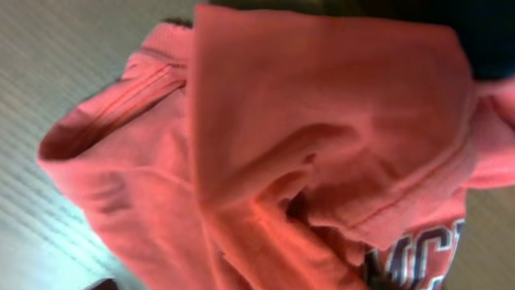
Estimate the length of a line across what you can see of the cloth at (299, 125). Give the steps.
Real size: about 18.5 cm
Edges: (195, 20), (444, 272)
Apparent size = sqrt((444 - 195)^2 + (272 - 20)^2) = 354 px
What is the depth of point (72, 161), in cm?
15.5
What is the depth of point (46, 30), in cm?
14.8
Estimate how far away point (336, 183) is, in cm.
14.8
